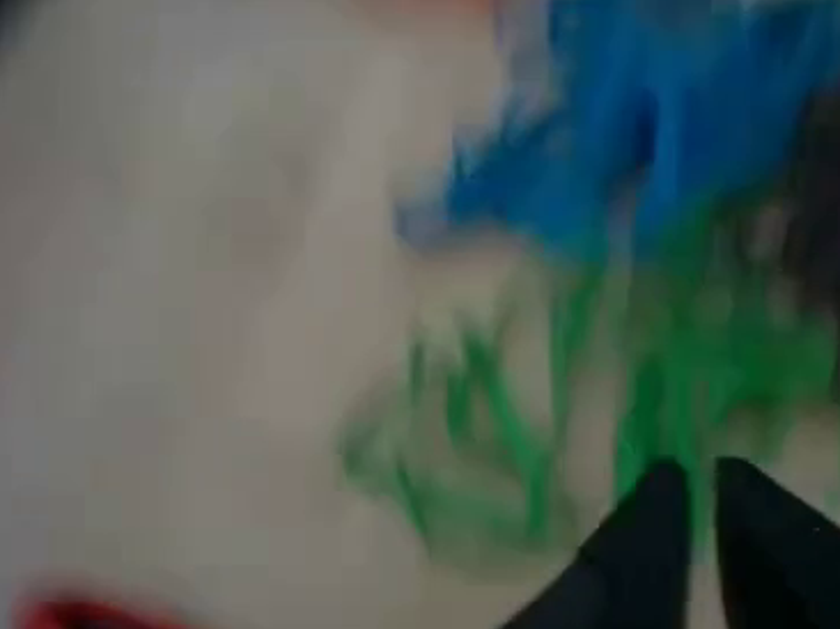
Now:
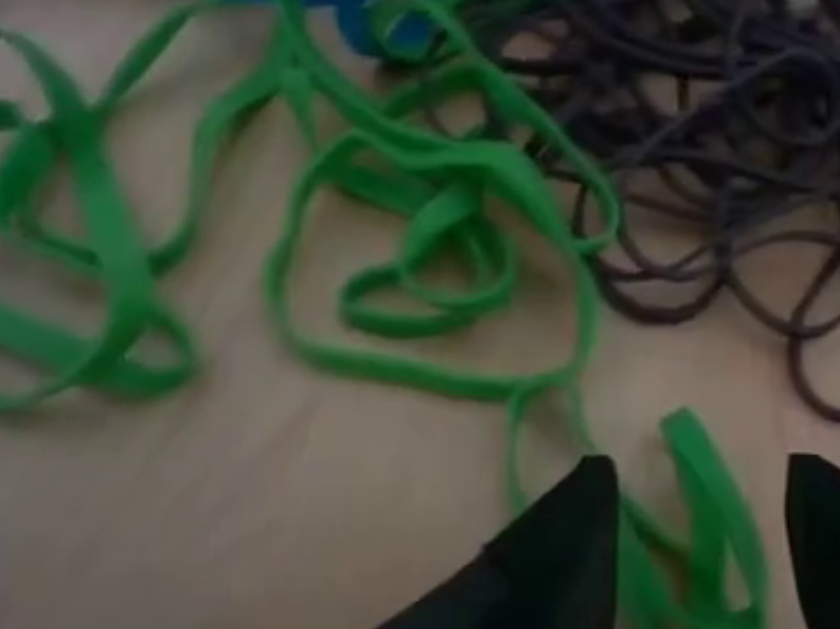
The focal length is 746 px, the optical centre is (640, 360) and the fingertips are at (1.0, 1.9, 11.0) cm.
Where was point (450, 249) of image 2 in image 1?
[743, 402]
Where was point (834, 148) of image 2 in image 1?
out of view
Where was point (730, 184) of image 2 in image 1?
out of view
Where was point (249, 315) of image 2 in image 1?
[606, 479]
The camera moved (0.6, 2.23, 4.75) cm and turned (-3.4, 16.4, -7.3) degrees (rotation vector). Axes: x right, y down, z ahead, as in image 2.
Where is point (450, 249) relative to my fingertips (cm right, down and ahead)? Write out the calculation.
Match in image 1: (743, 402)
Lens distortion: small
Without the rotation = (743, 402) rotated by (3.4, -16.4, 7.3) degrees = (525, 357)
Parallax in y = 357 - 249 = 108 px
Pixels from centre = 357 - 360 = -3 px
Depth = (focal length * move down - pixels from centre * move ahead) / parallax = (746 * 2.23 - (-3) * 4.75) / 108 = (1663.58 - (-14.25)) / 108 = 1677.83 / 108 = 15.5 cm
Right of the camera = (x - centre x) * depth / focal length = (450 - 640) * 15.5 / 746 = -3.9 cm
Down from the camera = (y - centre y) * depth / focal length = (249 - 360) * 15.5 / 746 = -2.3 cm
From the fingertips = (right, down, depth) - fingertips = (-3.9, -2.3, 15.5) - (1.0, 1.9, 11.0) = (-4.9, -4.2, 4.5) cm
Is that point where the fingertips would close? no
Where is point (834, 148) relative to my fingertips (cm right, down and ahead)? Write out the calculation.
Match in image 1: out of view, so can't triangulate
Depth by eye: about 17.2 cm
Right of the camera = (x - centre x) * depth / focal length = (834 - 640) * 17.2 / 746 = 4.5 cm
Down from the camera = (y - centre y) * depth / focal length = (148 - 360) * 17.2 / 746 = -4.9 cm
From the fingertips = (right, down, depth) - fingertips = (4.5, -4.9, 17.2) - (1.0, 1.9, 11.0) = (3.5, -6.8, 6.2) cm
Is that point where the fingertips would close? no
